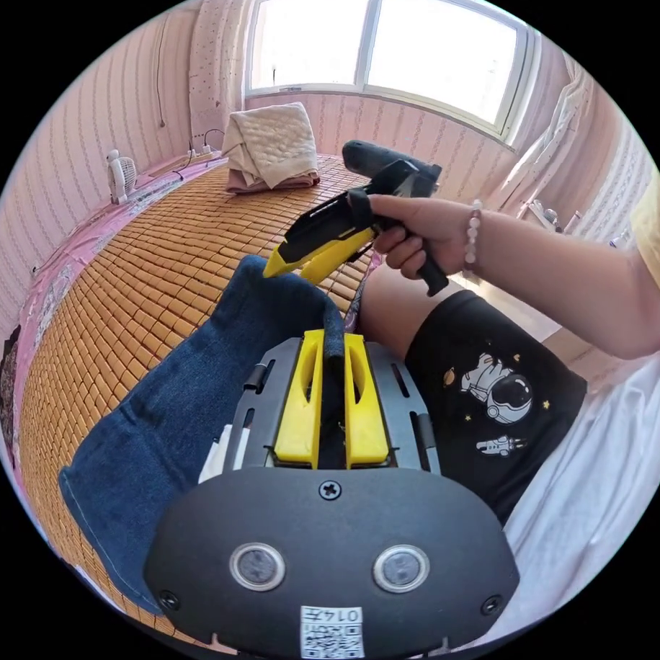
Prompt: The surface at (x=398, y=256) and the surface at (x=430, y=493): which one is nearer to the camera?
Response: The closer one is the surface at (x=430, y=493).

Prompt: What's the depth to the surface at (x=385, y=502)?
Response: I'd estimate 4.0 cm.

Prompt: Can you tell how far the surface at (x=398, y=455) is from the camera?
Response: Close to 5.6 cm.

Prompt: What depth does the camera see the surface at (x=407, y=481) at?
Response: I'd estimate 4.4 cm.

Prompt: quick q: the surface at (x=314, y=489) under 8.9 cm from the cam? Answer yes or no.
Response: Yes

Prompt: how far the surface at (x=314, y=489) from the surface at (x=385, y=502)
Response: Roughly 1.9 cm in a straight line.

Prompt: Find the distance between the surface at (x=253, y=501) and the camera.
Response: The camera is 4.0 cm from the surface at (x=253, y=501).

